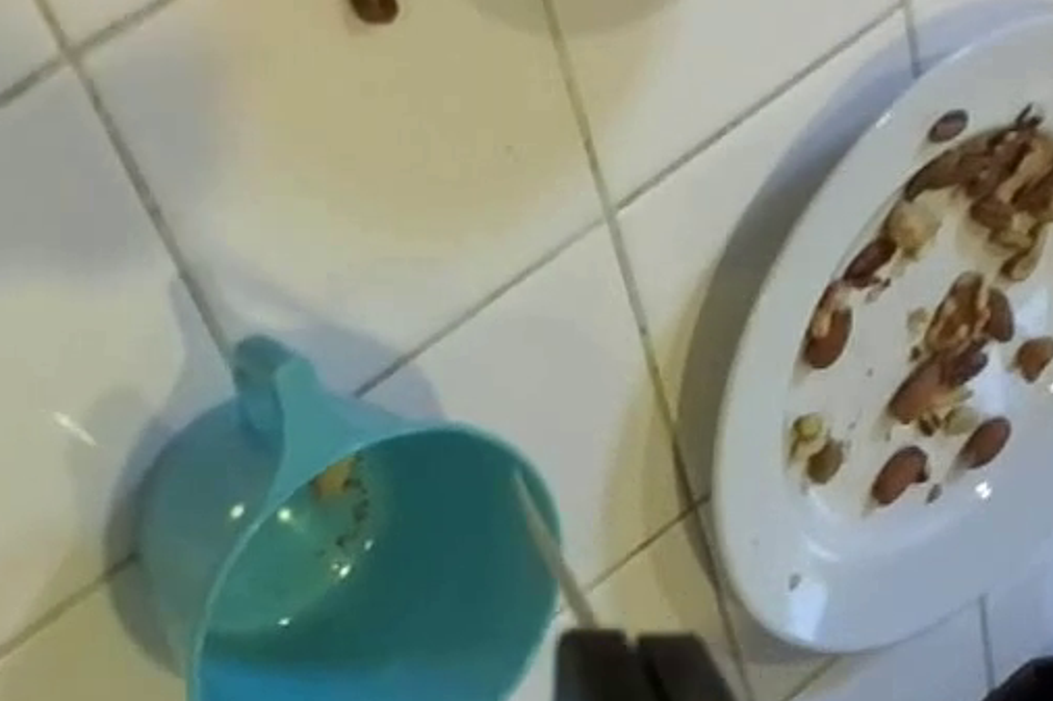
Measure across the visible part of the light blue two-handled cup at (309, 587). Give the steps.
True span ≈ 10.0 cm
Edges: (140, 513), (519, 680)
Span in the image = √((519 − 140)² + (680 − 513)²) = 414 px
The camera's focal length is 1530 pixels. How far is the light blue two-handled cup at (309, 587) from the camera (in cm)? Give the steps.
Depth = focal length × true span ÷ span in the image = 1530 × 10.0 ÷ 414 = 37.0 cm
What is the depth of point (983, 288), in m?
0.480
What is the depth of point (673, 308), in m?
0.433
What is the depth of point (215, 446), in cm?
33.9
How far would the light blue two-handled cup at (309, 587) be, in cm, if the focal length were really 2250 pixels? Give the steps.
Depth = focal length × true span ÷ span in the image = 2250 × 10.0 ÷ 414 = 54.3 cm
